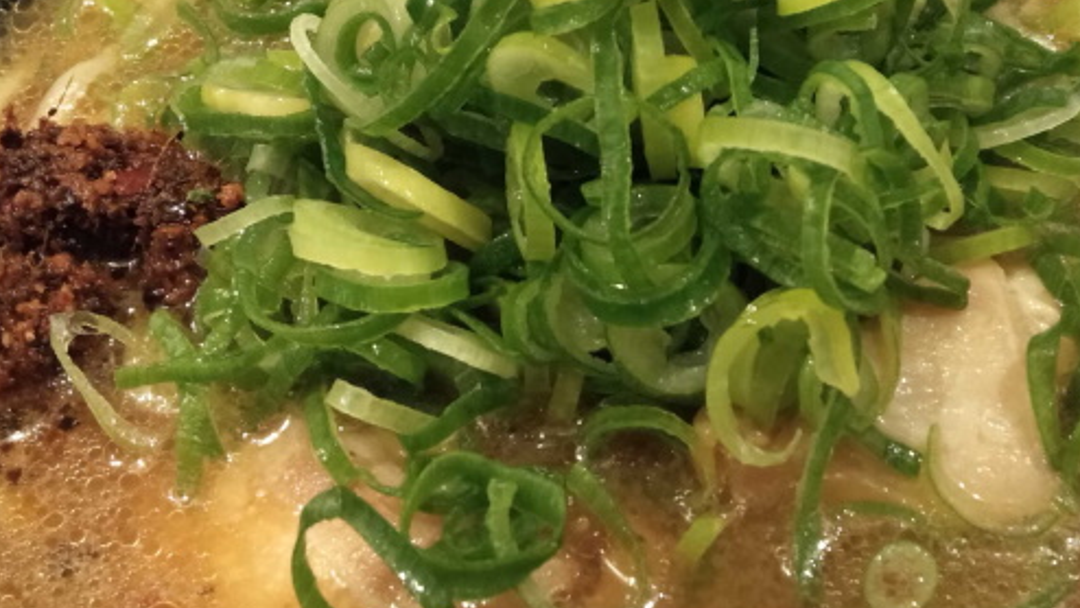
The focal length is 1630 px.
What depth does the camera see the green garnish at?

0.181 metres.

Depth of the sliced green onion @ (361,241) from the viewer?

0.179 metres.

Camera-to-spot at pixel (995,340) range?

0.182 metres.

Give me the range from the camera to the spot at pixel (490,18).

0.182 metres.

Range to the spot at pixel (495,75)?

0.180 metres.

Report the depth value at the spot at pixel (173,221).

0.198 metres.

